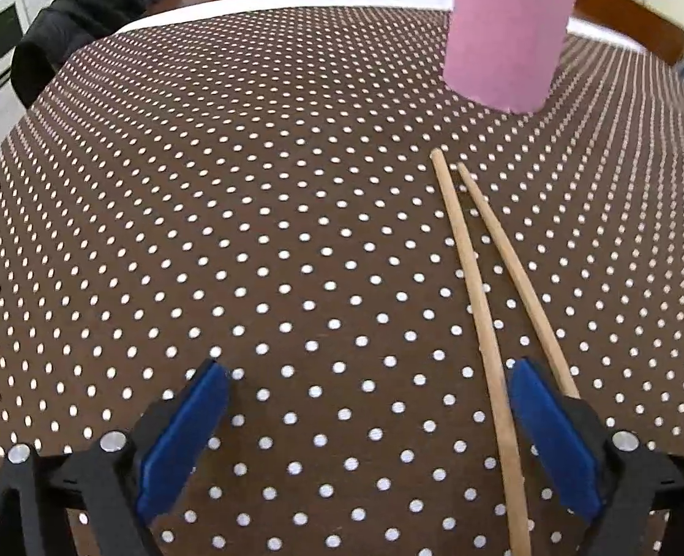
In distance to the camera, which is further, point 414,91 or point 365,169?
point 414,91

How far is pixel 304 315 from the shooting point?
0.133 m

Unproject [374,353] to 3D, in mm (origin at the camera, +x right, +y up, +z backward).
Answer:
(11, -25, -124)

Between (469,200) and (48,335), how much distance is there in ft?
0.654

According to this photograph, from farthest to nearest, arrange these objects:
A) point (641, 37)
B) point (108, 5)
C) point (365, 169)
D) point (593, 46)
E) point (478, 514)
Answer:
point (641, 37), point (108, 5), point (593, 46), point (365, 169), point (478, 514)

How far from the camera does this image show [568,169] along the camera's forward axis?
7.18 inches

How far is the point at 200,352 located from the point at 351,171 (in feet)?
0.355

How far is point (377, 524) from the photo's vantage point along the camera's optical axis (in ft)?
0.304

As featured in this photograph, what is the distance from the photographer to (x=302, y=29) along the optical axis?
11.55 inches

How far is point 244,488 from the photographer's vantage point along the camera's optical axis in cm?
9.9

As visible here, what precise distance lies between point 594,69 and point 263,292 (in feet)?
1.293

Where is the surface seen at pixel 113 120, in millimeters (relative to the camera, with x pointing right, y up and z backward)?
(-160, 106, -210)

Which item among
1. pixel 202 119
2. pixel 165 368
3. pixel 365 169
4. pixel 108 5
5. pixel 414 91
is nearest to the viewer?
pixel 165 368

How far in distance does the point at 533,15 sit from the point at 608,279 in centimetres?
15.4

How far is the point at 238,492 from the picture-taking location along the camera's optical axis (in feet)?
0.321

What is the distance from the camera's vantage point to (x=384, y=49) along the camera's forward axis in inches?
10.43

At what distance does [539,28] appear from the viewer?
163 millimetres

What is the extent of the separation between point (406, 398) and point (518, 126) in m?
0.183

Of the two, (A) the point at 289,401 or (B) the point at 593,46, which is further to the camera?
(B) the point at 593,46

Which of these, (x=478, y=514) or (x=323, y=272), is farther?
(x=323, y=272)

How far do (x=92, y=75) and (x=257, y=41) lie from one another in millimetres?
171

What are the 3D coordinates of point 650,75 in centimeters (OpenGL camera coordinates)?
(39.8, 26.0, -31.2)

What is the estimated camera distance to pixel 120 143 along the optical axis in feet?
0.631
